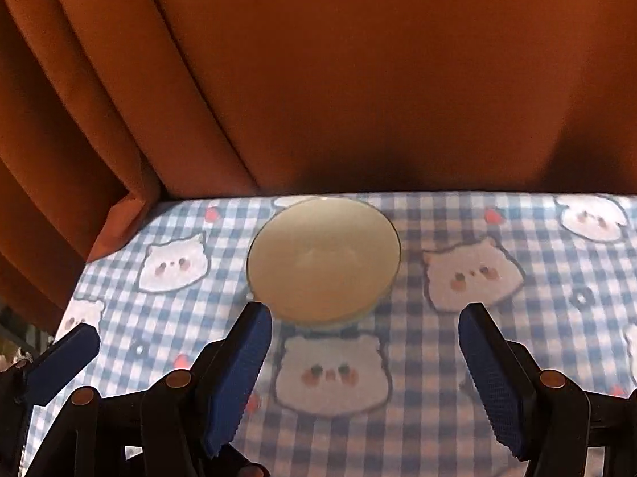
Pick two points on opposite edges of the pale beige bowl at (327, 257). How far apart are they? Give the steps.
Actual size ≈ 12.5 cm
Edges: (246, 261), (399, 261)
Size in pixels = 399 - 246 = 153 px
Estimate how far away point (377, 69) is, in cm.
28.0
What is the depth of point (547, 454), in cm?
5.2
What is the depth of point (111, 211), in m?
0.373
